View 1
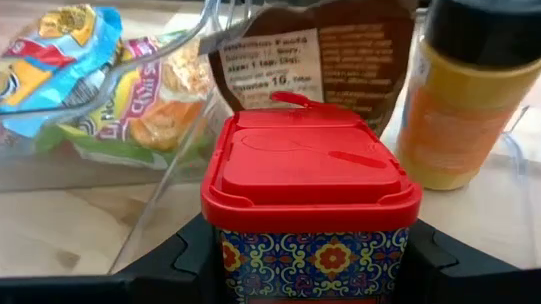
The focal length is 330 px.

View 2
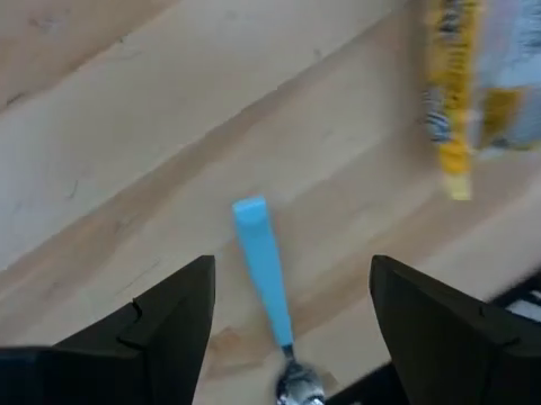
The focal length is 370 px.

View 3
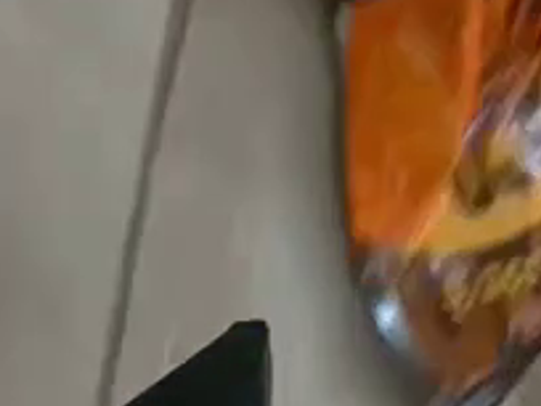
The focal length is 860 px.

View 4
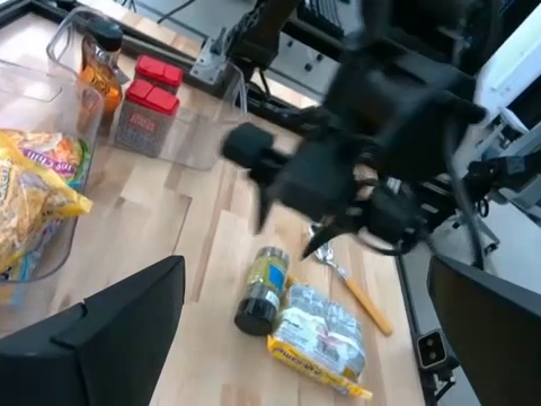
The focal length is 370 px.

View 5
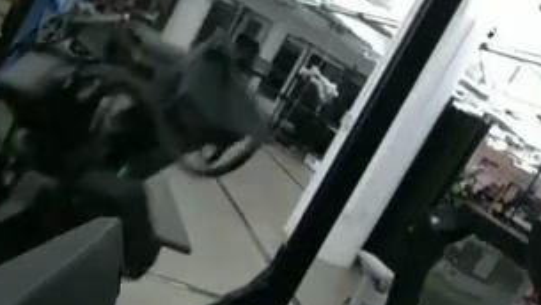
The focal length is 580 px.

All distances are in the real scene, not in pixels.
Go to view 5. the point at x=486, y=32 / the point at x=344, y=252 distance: 212.3 centimeters
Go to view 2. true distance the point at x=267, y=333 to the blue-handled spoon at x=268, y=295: 3.3 centimeters
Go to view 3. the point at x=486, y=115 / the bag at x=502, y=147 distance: 0.7 centimeters
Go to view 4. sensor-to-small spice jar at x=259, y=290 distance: 41.5 centimeters
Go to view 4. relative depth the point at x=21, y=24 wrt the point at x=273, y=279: 16.7 centimeters
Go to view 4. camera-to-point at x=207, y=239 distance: 48.4 centimeters
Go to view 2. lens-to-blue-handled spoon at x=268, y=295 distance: 17.7 centimeters
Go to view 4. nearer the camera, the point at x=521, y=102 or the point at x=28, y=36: the point at x=28, y=36
